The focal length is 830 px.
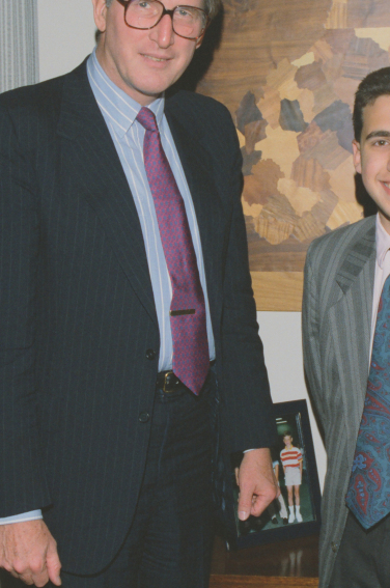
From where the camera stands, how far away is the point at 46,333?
5.19 feet

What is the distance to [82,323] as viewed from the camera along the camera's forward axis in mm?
1563

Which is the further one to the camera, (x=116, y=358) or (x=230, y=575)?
(x=230, y=575)

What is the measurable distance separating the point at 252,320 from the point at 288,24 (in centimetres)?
78

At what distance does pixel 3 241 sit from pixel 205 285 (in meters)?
0.45

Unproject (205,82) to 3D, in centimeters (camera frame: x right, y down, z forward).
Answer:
(3, -55, 217)

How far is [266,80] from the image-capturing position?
213 centimetres

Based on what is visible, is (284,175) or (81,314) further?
(284,175)

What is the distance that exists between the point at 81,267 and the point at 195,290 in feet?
0.79

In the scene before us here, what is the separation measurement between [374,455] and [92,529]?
0.57 meters

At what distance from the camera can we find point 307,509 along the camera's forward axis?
6.82ft

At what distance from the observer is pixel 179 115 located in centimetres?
189

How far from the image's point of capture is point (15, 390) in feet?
4.97

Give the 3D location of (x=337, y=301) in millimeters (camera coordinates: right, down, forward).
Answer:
(305, 16, 1755)

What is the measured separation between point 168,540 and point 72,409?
0.36 metres

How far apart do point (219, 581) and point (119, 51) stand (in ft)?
3.83

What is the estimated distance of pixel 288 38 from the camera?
2.10 m

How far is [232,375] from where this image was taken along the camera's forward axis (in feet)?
6.07

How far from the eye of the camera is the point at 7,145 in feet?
5.05

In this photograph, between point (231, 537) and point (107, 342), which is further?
point (231, 537)

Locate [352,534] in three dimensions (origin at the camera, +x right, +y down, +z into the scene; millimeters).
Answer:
(327, 502, 1693)
